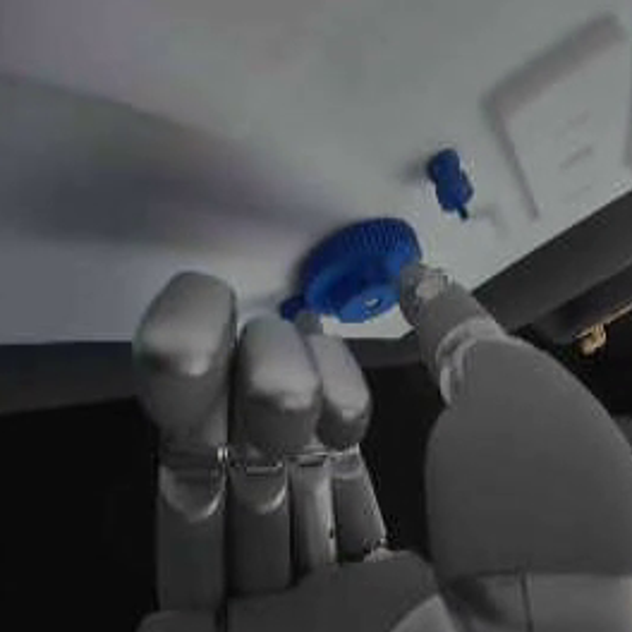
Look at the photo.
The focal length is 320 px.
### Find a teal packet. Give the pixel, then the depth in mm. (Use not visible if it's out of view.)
not visible

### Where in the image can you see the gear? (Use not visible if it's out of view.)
<350, 269>

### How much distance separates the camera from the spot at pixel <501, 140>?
about 107 mm

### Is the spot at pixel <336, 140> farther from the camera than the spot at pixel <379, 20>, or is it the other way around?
the spot at pixel <336, 140>

